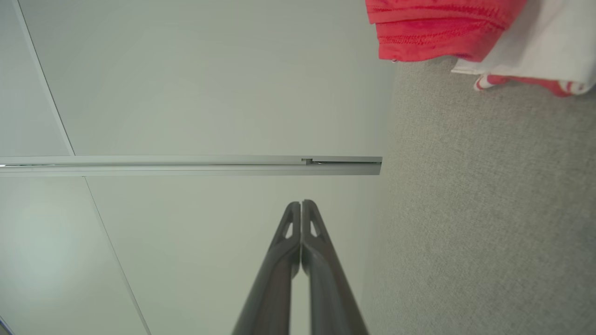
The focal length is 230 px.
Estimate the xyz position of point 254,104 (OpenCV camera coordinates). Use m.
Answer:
(-0.118, -0.233, 0.678)

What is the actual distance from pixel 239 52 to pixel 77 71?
47.9 centimetres

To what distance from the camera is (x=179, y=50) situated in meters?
0.623

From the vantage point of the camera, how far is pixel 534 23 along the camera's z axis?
126 mm

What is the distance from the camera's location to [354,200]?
2.640 feet

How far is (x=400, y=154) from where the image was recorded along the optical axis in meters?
0.319

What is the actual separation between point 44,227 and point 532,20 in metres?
1.364

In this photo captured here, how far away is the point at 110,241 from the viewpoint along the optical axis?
891mm

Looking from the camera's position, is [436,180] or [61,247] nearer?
[436,180]

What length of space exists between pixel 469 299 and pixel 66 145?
1.058 meters

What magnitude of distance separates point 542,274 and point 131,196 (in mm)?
1002

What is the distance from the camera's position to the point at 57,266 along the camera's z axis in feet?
3.100

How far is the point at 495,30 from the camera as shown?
110 millimetres

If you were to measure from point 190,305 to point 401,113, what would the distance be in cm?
115.4

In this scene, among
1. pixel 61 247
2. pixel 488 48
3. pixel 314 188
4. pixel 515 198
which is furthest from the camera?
pixel 61 247

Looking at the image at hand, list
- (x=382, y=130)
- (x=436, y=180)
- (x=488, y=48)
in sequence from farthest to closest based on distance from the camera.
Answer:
(x=382, y=130) > (x=436, y=180) > (x=488, y=48)

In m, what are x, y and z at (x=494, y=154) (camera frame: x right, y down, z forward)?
(0.140, -0.020, 0.156)

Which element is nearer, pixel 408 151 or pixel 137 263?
pixel 408 151

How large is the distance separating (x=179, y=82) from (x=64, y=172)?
19.85 inches

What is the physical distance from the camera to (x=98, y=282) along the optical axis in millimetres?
981

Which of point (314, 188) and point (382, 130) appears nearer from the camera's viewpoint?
point (382, 130)

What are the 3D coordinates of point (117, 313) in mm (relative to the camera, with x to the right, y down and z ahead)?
(-846, 625, 1070)

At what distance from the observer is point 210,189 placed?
796mm
